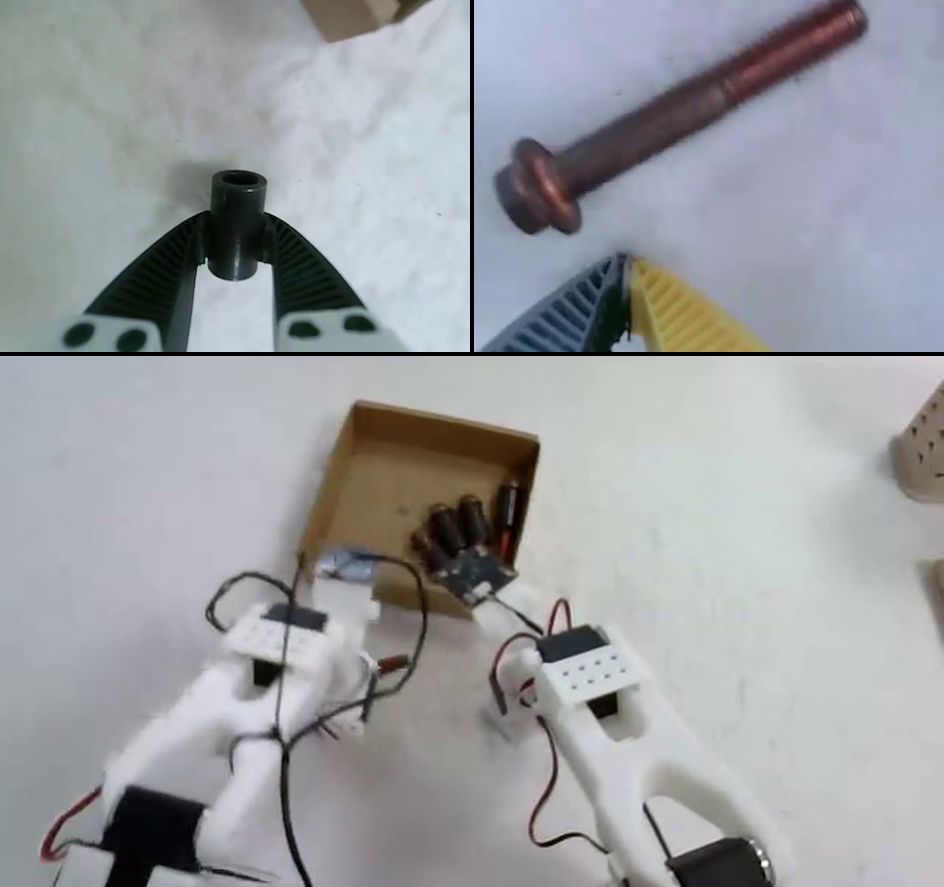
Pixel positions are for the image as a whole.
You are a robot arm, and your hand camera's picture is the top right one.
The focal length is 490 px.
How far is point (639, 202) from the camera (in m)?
0.126
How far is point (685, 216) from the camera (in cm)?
12.8
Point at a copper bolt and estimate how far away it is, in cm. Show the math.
Location: (678, 117)
Endpoints: (503, 206), (831, 55)
Size in pixels = √((831 − 503)² + (206 − 55)²) = 361 px
Physical size ≈ 8.5 cm
Distance = focal length × physical size / size in pixels = 490 × 8.5 / 361 = 11.5 cm
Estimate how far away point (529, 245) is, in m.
0.132
